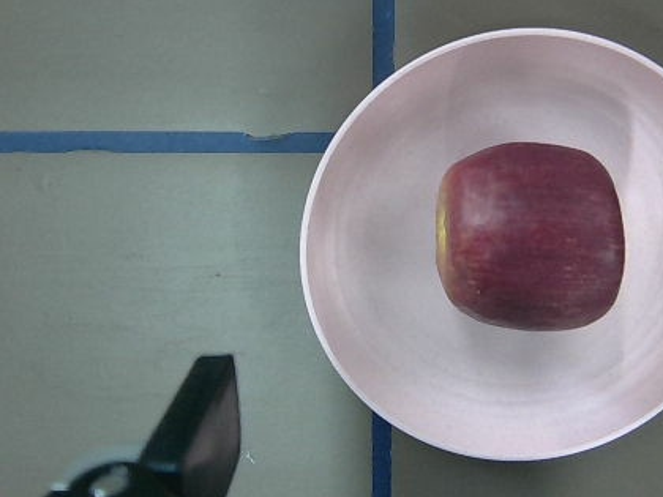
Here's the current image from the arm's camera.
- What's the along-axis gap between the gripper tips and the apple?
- about 11.1 cm
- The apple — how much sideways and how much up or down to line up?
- right: 3.1 cm, up: 0.8 cm
